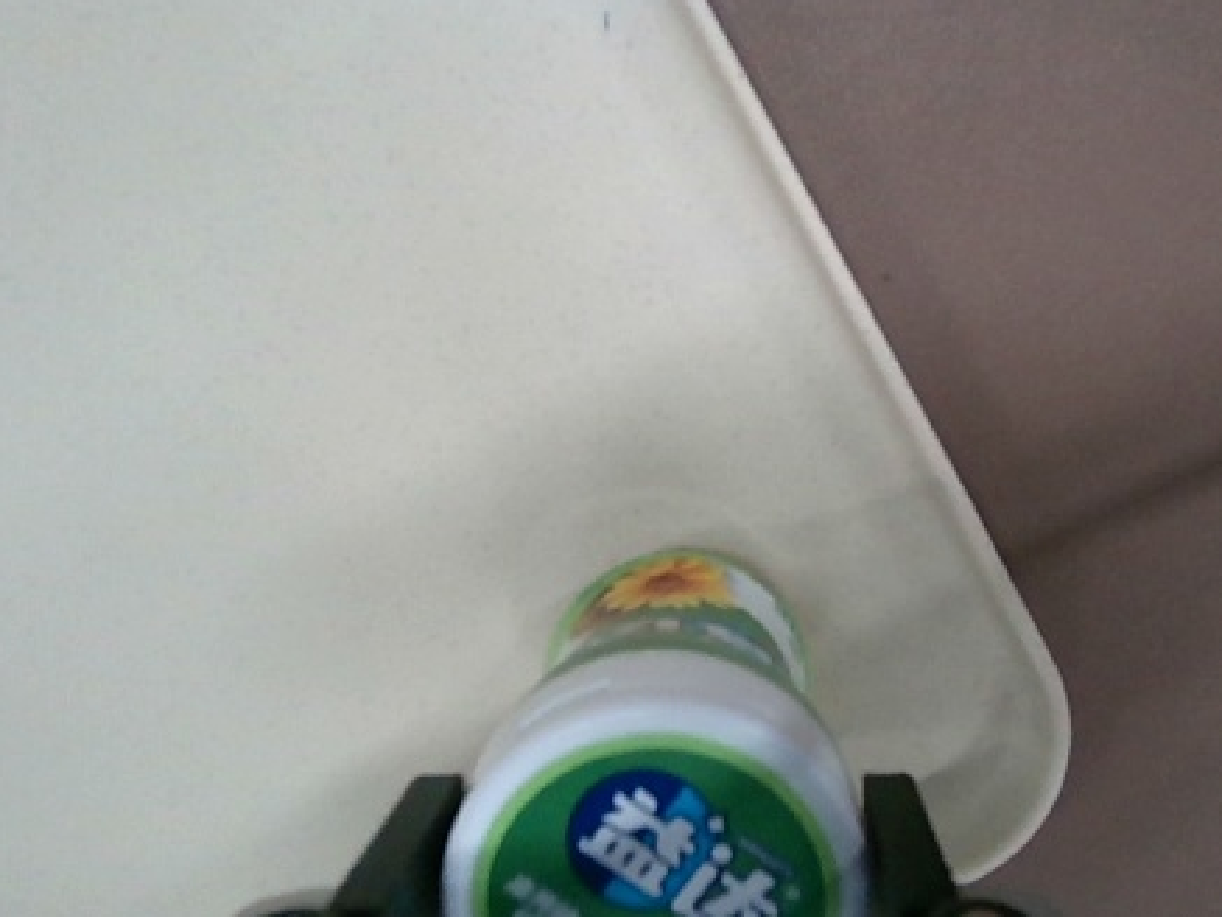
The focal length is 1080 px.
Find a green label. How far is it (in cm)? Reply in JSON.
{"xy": [655, 904], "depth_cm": 13.5}
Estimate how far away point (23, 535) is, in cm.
22.7
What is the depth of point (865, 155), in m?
0.203
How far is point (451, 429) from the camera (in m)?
0.216
